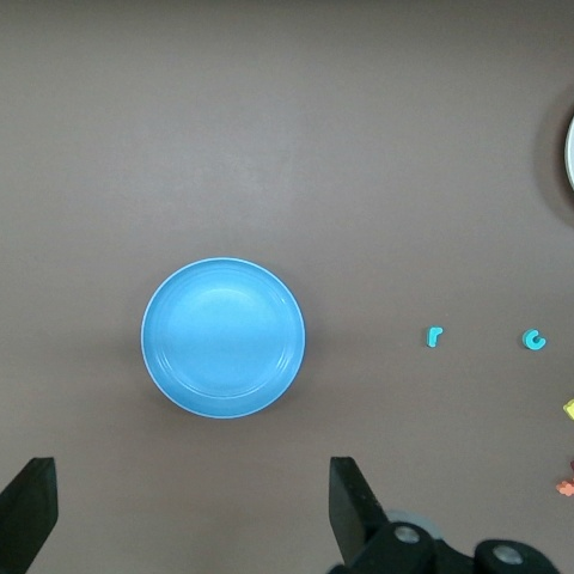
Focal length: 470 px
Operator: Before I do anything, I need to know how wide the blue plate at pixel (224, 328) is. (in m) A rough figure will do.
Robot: Approx. 0.20 meters.
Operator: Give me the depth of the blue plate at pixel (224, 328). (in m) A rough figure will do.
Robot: Approx. 0.58 meters.
